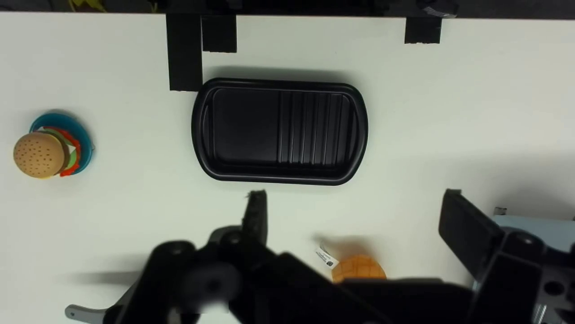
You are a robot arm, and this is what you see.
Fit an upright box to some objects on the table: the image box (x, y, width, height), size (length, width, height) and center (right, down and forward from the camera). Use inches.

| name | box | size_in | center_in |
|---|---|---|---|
| black rectangular tray | [191, 78, 177, 107] | [10.1, 5.9, 1.0] | [-0.5, -1.8, 19.7] |

